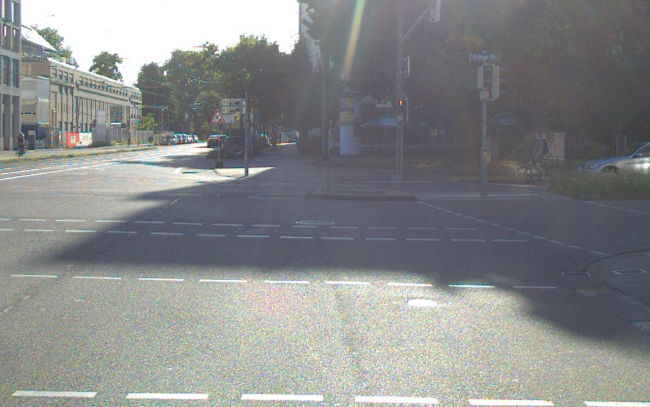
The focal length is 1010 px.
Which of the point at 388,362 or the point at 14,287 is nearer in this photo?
the point at 388,362

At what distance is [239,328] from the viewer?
8.61 metres

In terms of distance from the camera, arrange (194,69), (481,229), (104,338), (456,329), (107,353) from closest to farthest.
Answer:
(107,353)
(104,338)
(456,329)
(481,229)
(194,69)

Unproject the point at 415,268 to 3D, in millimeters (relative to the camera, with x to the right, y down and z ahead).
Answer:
(1131, 769, 12816)

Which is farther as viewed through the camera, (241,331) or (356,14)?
(356,14)

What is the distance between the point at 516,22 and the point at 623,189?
62.4ft

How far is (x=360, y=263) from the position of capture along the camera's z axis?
1310cm

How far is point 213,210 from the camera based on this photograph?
2117 centimetres

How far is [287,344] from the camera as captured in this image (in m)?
7.95

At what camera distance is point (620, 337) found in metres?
8.57

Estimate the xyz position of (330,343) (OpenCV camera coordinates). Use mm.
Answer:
(41, 1032, 7950)

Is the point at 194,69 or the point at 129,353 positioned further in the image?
the point at 194,69

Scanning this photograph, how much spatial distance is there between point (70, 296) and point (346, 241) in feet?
21.0

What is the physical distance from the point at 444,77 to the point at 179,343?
37.9 meters

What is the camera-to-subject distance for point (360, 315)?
940 centimetres

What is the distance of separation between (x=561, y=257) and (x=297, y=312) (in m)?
5.92

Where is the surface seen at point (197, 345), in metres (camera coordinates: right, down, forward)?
(-0.98, 1.03, 7.82)

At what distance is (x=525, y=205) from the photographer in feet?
74.7

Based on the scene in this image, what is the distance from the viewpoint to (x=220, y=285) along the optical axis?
10.9 m

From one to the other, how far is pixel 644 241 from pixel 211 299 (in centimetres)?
886

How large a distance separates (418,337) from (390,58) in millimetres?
40861

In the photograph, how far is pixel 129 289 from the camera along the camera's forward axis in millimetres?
10589

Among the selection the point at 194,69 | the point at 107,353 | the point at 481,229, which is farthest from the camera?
the point at 194,69
